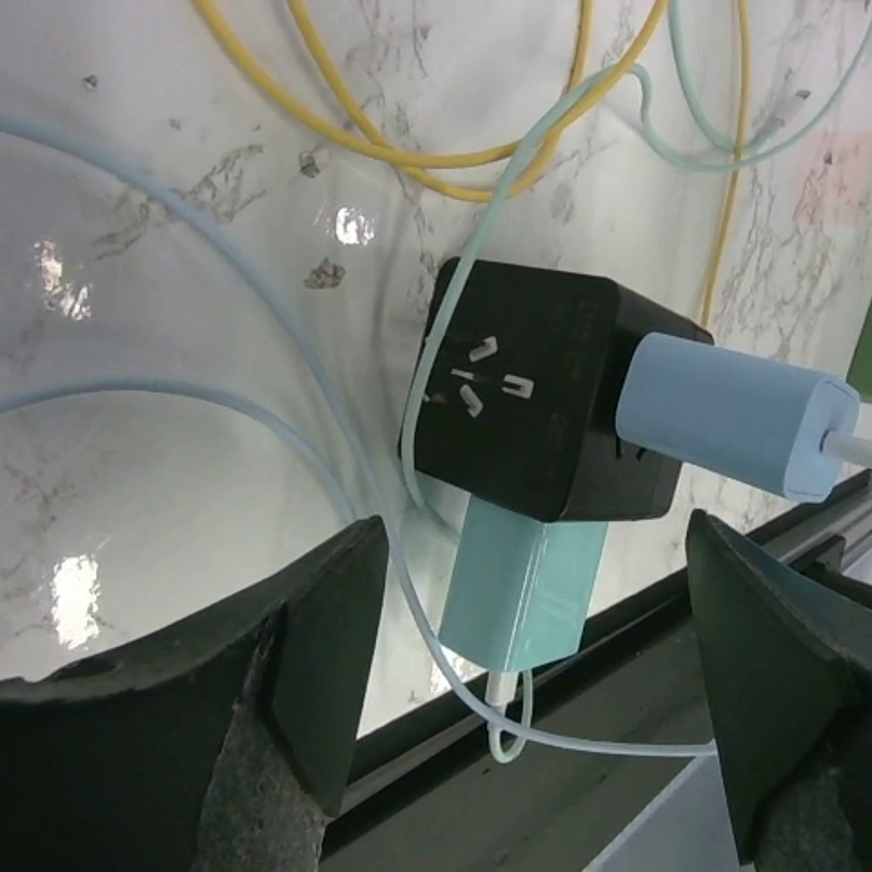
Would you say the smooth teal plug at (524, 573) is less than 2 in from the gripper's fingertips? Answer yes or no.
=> yes
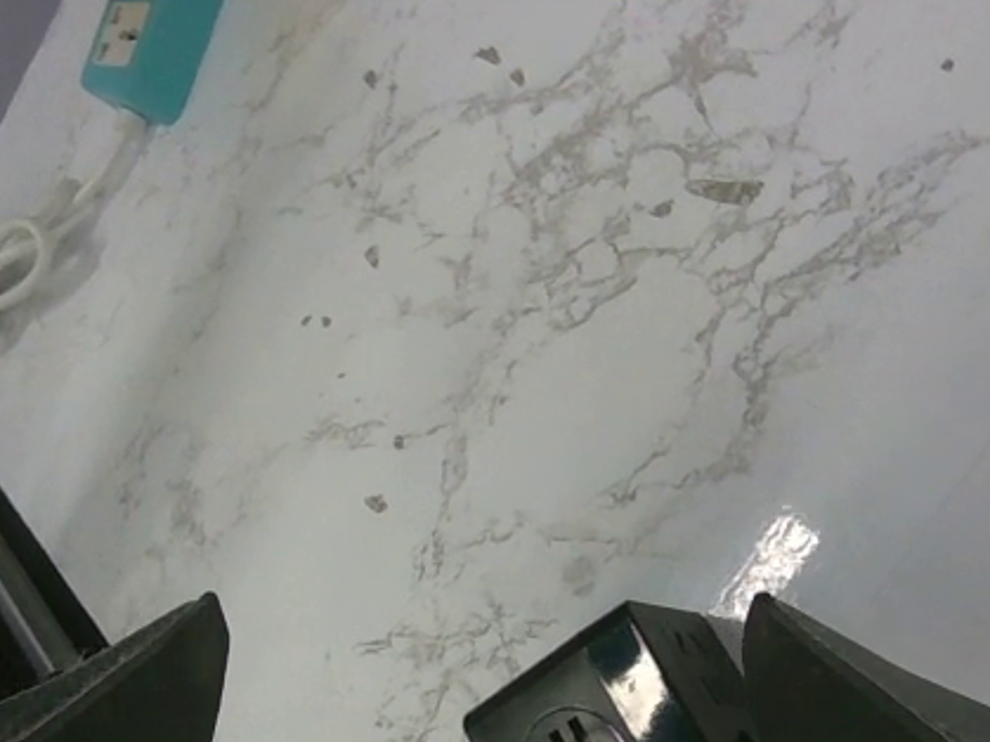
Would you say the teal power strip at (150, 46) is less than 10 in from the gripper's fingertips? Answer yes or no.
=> no
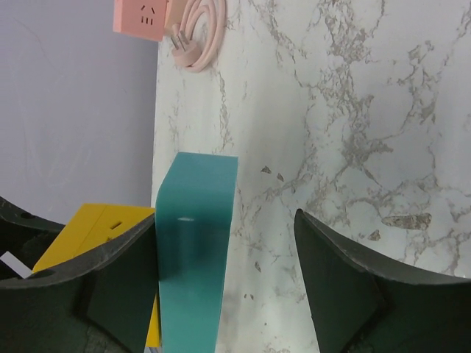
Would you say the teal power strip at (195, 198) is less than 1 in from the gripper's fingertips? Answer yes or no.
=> no
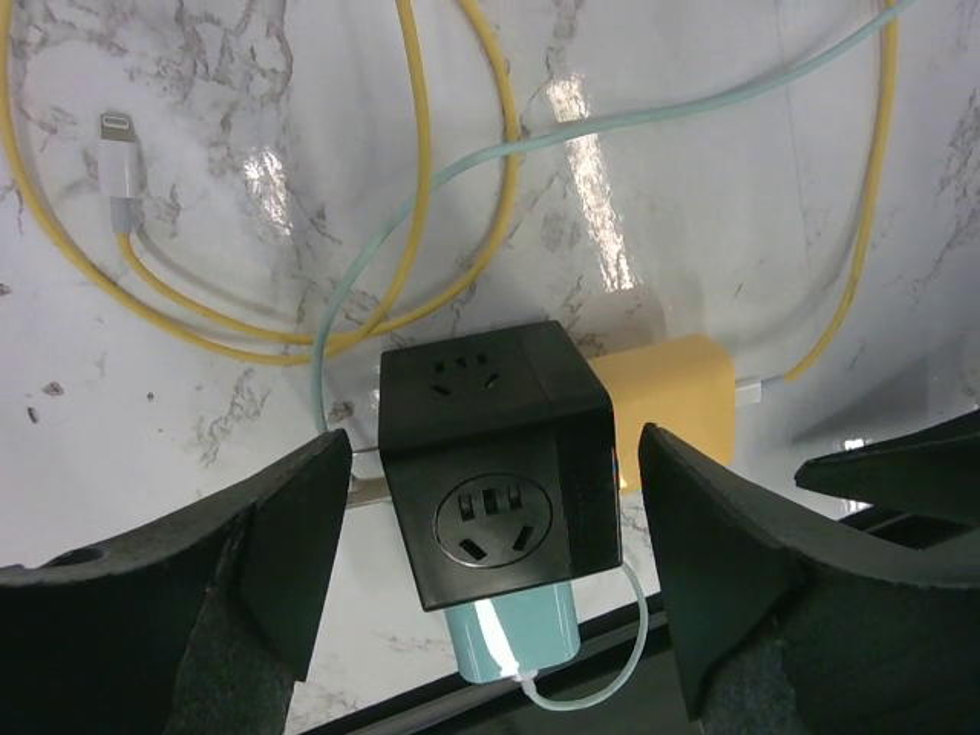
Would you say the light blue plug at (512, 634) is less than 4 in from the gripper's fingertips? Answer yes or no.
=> yes
